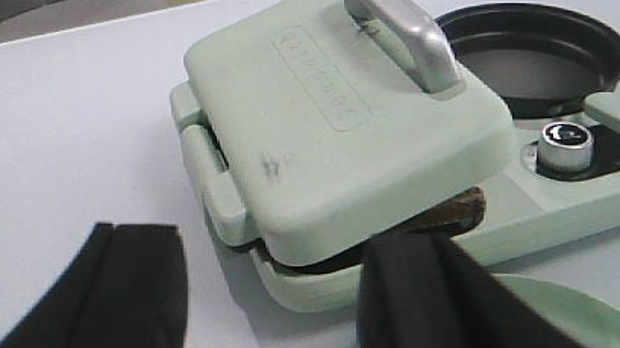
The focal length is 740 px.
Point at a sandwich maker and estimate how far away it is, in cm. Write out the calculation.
Location: (343, 117)
Edge pixels: (420, 7), (497, 262)
Apparent size = sqrt((497 - 420)^2 + (262 - 7)^2) = 266 px
Actual size: about 16.7 cm
Distance from the camera = focal length * actual size / apparent size = 740 * 16.7 / 266 = 46.5 cm
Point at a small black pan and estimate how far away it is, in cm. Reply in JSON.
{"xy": [544, 56], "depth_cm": 63.3}
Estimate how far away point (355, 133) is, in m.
0.451
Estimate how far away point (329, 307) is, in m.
0.448
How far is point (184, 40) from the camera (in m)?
0.845
